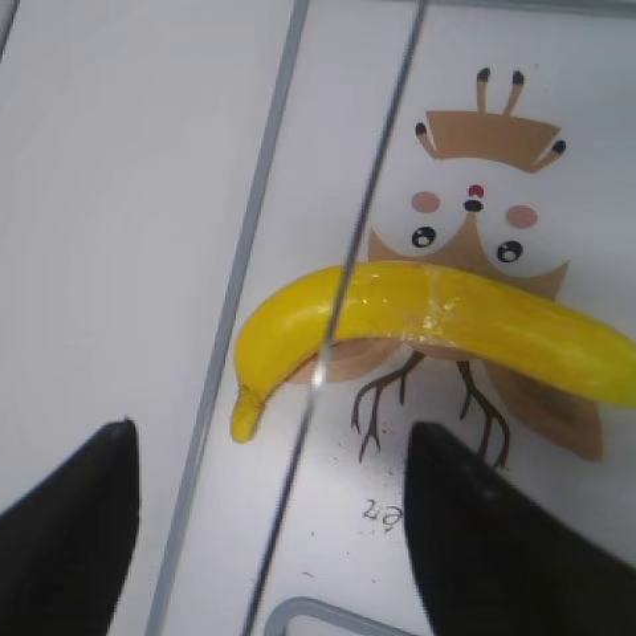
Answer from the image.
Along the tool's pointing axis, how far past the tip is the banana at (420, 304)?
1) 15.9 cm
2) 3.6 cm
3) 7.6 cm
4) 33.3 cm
1)
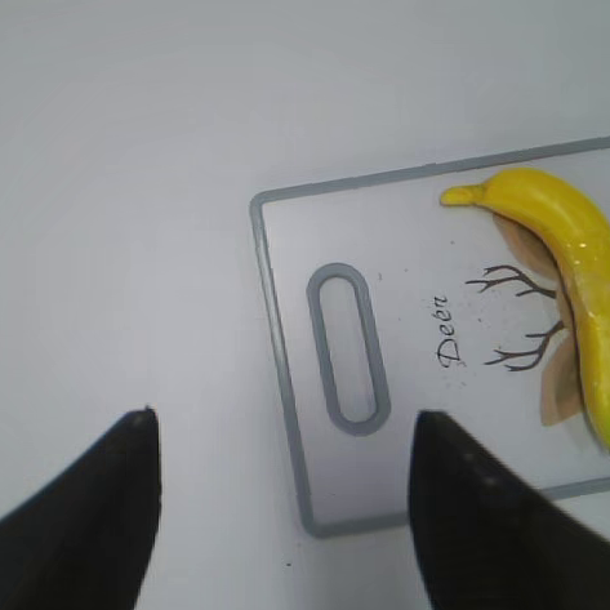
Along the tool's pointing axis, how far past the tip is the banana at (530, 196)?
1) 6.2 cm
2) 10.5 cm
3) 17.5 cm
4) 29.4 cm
4)
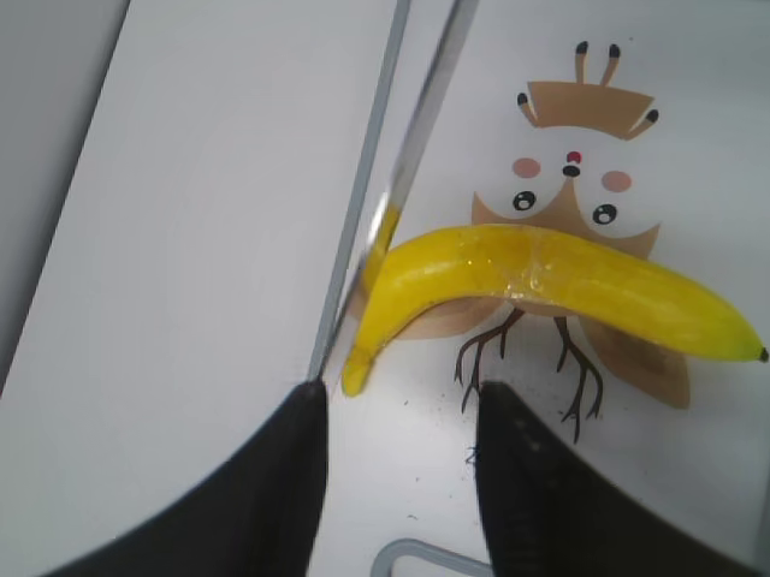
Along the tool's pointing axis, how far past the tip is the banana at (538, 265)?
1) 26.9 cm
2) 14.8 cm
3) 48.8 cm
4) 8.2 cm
2)
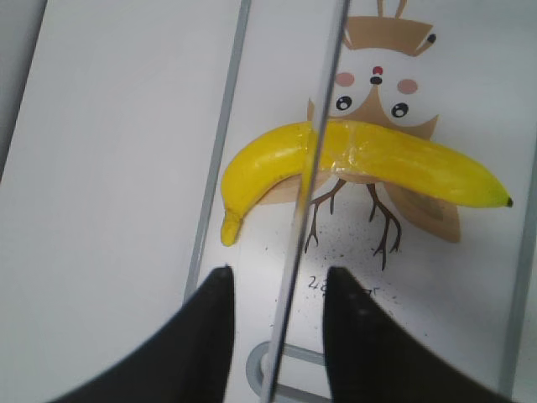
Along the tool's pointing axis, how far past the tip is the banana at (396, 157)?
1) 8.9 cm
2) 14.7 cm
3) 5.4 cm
2)
